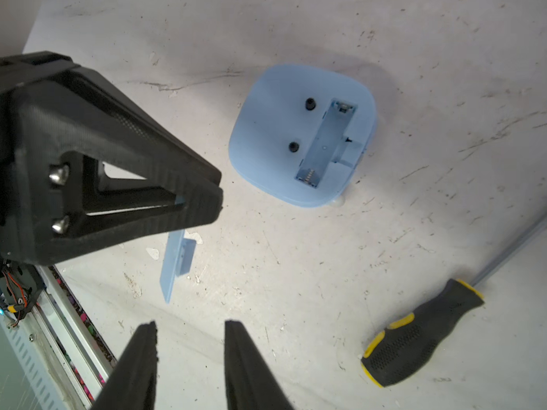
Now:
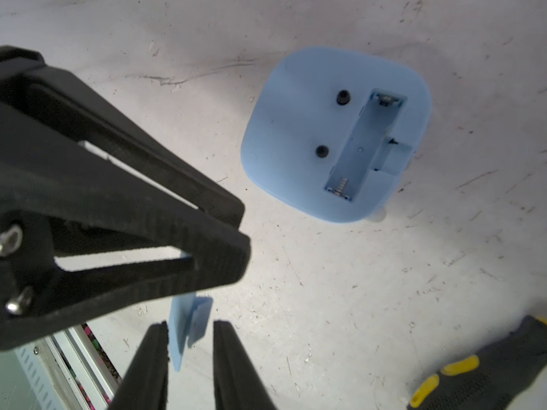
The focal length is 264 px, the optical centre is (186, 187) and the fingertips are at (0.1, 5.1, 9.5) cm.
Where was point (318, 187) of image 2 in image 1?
[291, 176]
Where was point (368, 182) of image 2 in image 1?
[329, 172]
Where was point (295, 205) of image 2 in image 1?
[273, 193]
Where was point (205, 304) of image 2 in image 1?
[191, 244]
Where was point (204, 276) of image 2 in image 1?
[190, 215]
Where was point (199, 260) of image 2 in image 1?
[187, 202]
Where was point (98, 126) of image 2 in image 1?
[119, 109]
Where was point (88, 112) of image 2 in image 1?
[113, 99]
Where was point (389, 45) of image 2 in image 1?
[348, 65]
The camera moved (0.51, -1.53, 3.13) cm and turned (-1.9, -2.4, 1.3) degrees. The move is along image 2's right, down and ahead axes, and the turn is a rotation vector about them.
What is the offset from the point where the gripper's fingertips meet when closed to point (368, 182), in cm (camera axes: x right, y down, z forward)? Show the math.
In image 1: (329, 172)
Lens distortion: small
With the camera's turn undone = (329, 172) rotated by (1.9, 2.4, -1.3) degrees = (344, 159)
Shift in x = 344 − 368 = -24 px
Pixels from centre = 344 − 186 = 158 px
Depth = (focal length × move right − pixels from centre × move ahead) / shift = (264 × 0.51 − 158 × 3.13) / (-24) = (134.64 − 494.54) / (-24) = -359.9 / (-24) = 15.0 cm
Right of the camera = (x − centre x) × depth / focal length = (368 − 186) × 15.0 / 264 = 10.3 cm
Down from the camera = (y − centre y) × depth / focal length = (182 − 187) × 15.0 / 264 = -0.3 cm
From the fingertips = (right, down, depth) − fingertips = (10.3, -0.3, 15.0) − (0.1, 5.1, 9.5) = (10.2, -5.4, 5.5) cm
If I closed now, would that point be between the fingertips? no
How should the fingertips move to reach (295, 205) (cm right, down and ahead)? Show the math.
In image 1: (273, 193)
Lens distortion: small
With the camera's turn undone = (273, 193) rotated by (1.9, 2.4, -1.3) degrees = (285, 182)
Shift in y = 182 − 205 = -23 px
Pixels from centre = 182 − 187 = -5 px
Depth = (focal length × move down − pixels from centre × move ahead) / shift = (264 × (-1.53) − (-5) × 3.13) / (-23) = (-403.92 − (-15.65)) / (-23) = -388.27 / (-23) = 16.9 cm
Right of the camera = (x − centre x) × depth / focal length = (295 − 186) × 16.9 / 264 = 7.0 cm
Down from the camera = (y − centre y) × depth / focal length = (205 − 187) × 16.9 / 264 = 1.2 cm
From the fingertips = (right, down, depth) − fingertips = (7.0, 1.2, 16.9) − (0.1, 5.1, 9.5) = (6.9, -3.9, 7.4) cm
If I closed now, would that point be between the fingertips? no
